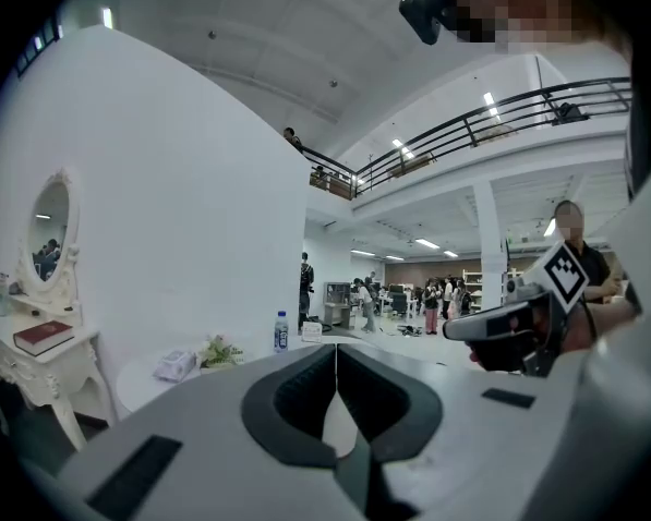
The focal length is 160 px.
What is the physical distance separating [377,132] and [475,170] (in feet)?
15.040

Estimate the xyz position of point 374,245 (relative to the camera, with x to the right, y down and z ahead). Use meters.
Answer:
(1.529, -0.463, 4.941)

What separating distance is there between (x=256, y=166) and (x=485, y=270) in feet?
7.831

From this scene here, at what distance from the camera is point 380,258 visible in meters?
5.358

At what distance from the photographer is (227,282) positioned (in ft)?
2.859

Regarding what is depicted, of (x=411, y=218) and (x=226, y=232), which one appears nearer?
(x=226, y=232)

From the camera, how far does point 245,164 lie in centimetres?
94.5

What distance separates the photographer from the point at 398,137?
15.240 ft

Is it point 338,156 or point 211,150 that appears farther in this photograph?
point 338,156

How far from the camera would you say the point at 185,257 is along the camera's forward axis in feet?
2.465

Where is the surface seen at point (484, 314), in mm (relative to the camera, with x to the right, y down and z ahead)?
(174, 60, 129)

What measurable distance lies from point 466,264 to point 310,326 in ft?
17.931

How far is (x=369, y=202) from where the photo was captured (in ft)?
9.964

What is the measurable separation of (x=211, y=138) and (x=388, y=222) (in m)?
3.867

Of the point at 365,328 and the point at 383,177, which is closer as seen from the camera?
the point at 383,177

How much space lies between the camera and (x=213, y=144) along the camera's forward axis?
82.3cm

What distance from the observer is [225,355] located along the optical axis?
1.813 ft

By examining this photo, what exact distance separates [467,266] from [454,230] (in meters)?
1.588

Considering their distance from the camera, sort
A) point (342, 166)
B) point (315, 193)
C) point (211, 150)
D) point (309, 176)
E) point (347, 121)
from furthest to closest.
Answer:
point (347, 121) → point (342, 166) → point (315, 193) → point (309, 176) → point (211, 150)

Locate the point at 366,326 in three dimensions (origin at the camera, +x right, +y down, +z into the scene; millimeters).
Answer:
(1143, 1849, 4275)

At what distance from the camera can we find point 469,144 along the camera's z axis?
165.0 centimetres

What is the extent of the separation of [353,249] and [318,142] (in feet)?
13.859

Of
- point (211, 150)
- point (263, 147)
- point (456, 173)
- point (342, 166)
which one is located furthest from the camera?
point (342, 166)
